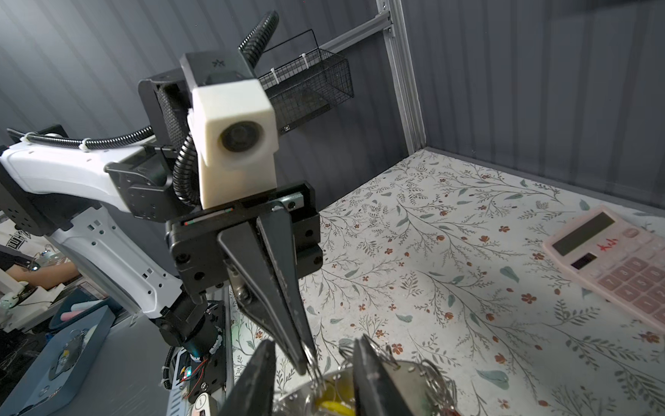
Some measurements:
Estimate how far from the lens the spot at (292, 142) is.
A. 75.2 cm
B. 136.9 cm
A
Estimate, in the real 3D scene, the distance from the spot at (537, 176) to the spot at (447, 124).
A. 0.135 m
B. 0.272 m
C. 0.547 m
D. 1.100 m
B
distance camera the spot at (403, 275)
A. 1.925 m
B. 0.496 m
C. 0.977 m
B
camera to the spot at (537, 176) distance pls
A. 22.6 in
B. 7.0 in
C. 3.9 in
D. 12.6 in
A
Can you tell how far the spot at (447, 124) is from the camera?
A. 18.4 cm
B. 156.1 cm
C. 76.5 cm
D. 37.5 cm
C
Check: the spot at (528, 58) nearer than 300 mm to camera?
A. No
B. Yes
A
